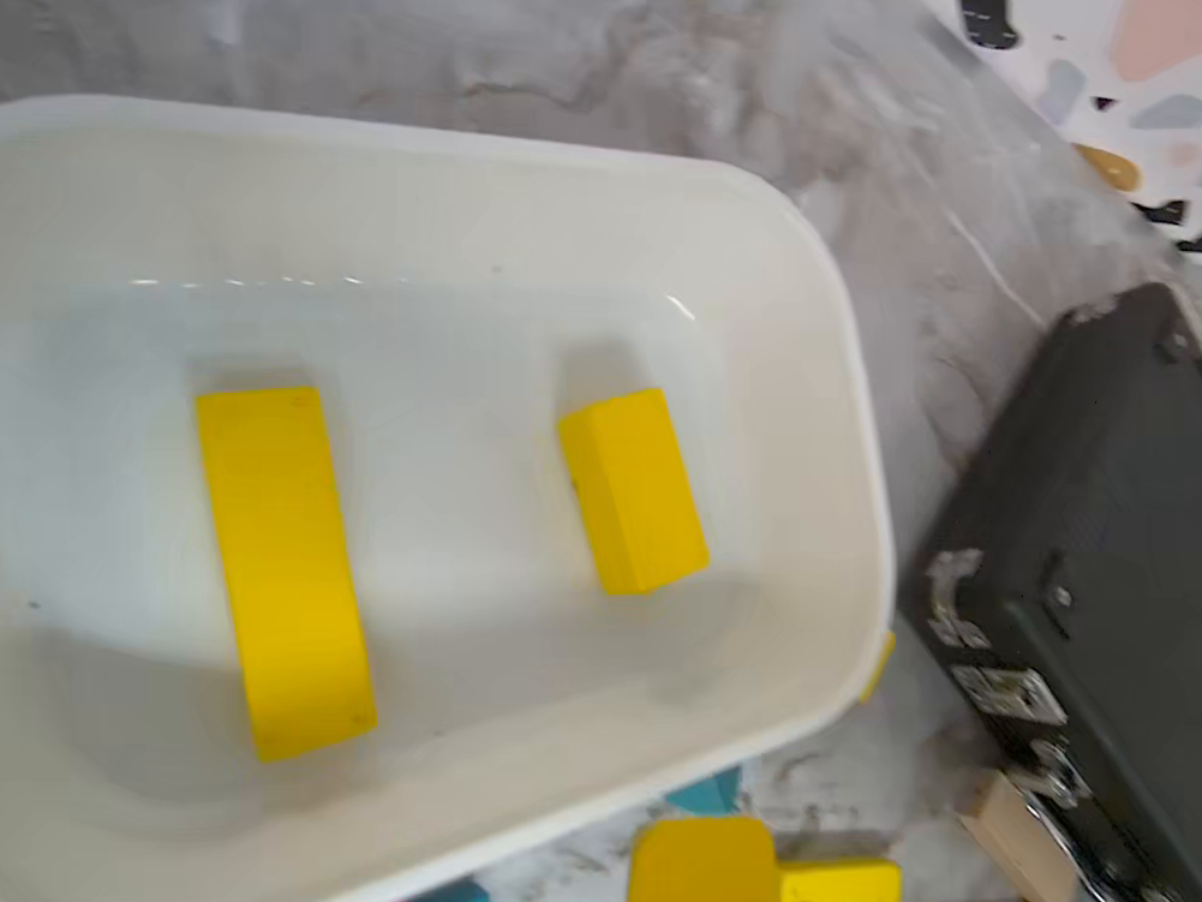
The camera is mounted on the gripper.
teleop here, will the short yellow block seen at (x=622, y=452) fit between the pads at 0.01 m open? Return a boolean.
false
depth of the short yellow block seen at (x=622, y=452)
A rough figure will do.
Roughly 25 cm.
